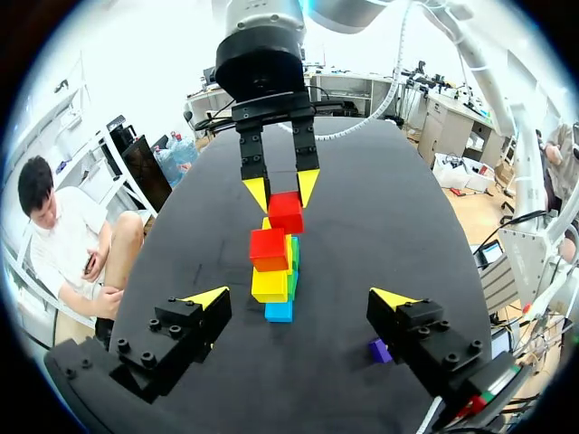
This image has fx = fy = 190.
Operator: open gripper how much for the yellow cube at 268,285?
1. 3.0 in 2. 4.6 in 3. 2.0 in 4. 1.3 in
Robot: 4
